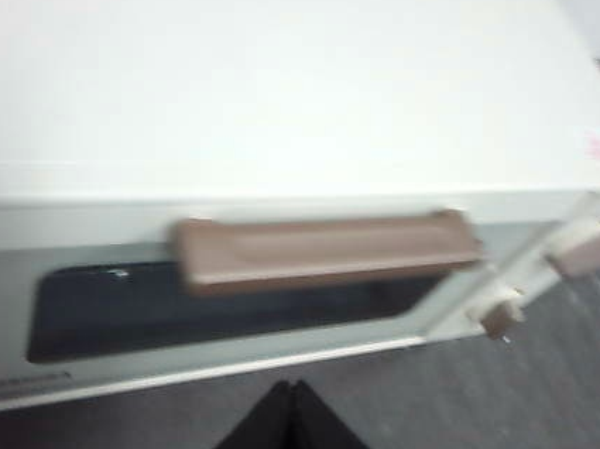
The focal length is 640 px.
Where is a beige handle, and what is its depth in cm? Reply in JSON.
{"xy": [249, 257], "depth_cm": 22.5}
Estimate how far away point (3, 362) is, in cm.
28.5
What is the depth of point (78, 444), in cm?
35.9
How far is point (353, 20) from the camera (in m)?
0.307
